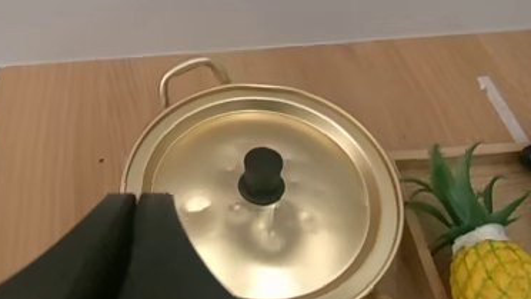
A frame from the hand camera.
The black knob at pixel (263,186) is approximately twenty-two millimetres in width.
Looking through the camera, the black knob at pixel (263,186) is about three hundred twenty-four millimetres away.
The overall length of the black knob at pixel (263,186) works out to thirty-four millimetres.
